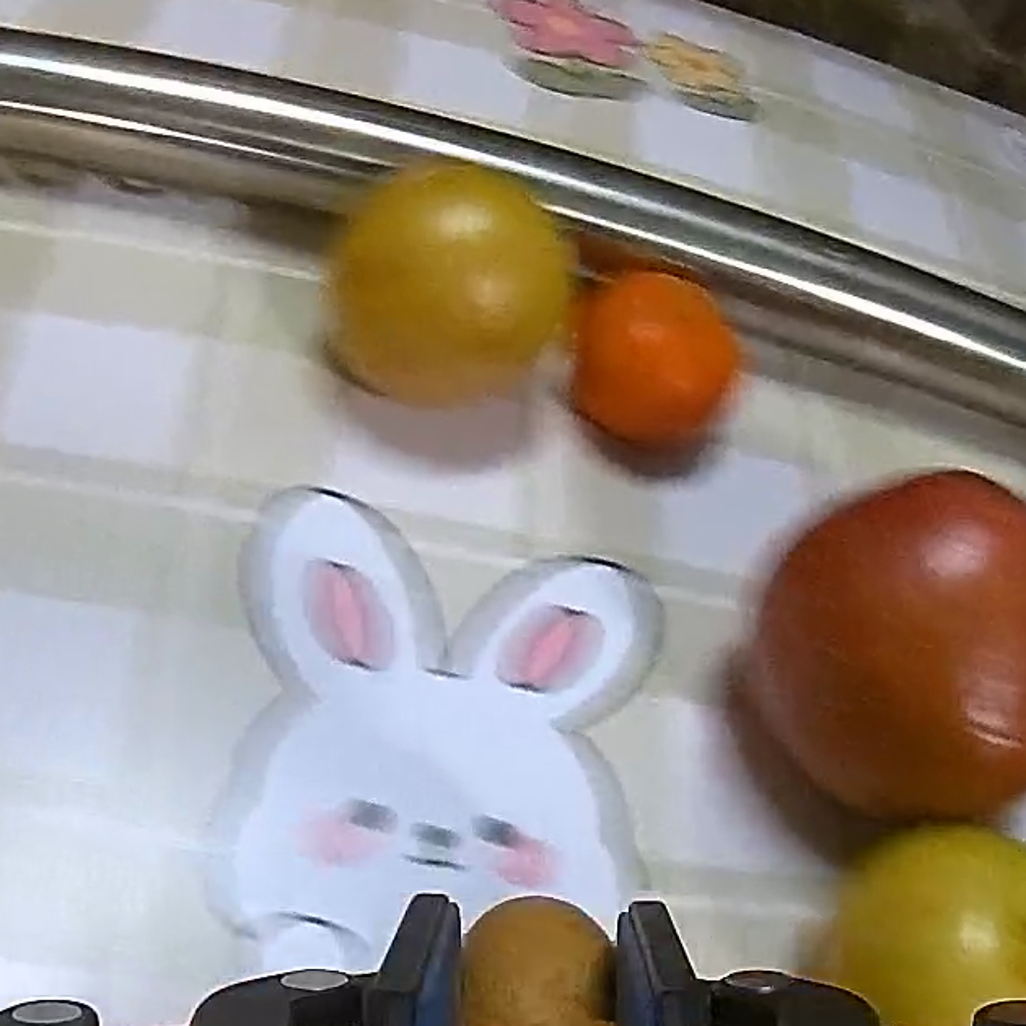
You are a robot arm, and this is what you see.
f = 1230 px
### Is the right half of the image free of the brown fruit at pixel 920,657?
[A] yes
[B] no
B

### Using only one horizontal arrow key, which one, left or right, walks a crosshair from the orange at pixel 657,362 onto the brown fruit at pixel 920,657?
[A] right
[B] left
A

